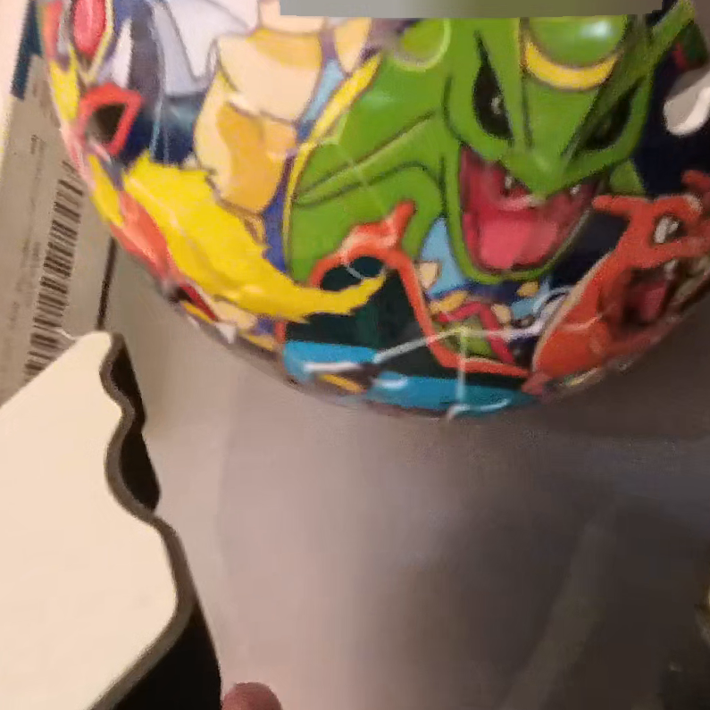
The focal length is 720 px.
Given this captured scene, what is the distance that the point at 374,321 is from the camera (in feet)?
0.29

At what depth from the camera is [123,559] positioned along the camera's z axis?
0.08 m

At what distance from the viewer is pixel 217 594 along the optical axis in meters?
0.20

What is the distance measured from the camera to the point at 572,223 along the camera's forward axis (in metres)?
0.08

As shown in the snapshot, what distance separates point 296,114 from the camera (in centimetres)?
7.8

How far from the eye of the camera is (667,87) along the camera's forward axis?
7.8 centimetres

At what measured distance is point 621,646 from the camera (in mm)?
162

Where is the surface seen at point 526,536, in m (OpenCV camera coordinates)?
(0.044, 0.045, 0.174)

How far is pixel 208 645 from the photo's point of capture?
0.256 ft

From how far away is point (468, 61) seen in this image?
7.1 cm
